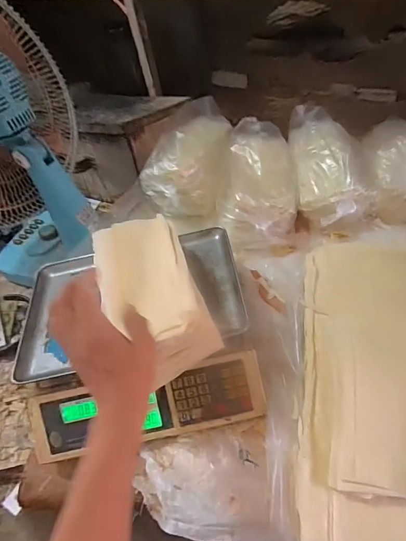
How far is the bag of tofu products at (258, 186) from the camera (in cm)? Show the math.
Opposite edges: (255, 118), (255, 253)
Physical span ≈ 29.5 cm
Apparent span = 253 - 118 = 135 px
Focal length ≈ 350 px
Distance from the camera = focal length × physical span / apparent span = 350 × 29.5 / 135 = 76.5 cm
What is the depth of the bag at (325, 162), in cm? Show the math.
Opposite edges: (319, 106), (340, 235)
Physical span ≈ 28.3 cm
Apparent span = √((340 - 319)² + (235 - 106)²) = 131 px
Distance from the camera = focal length × physical span / apparent span = 350 × 28.3 / 131 = 75.6 cm
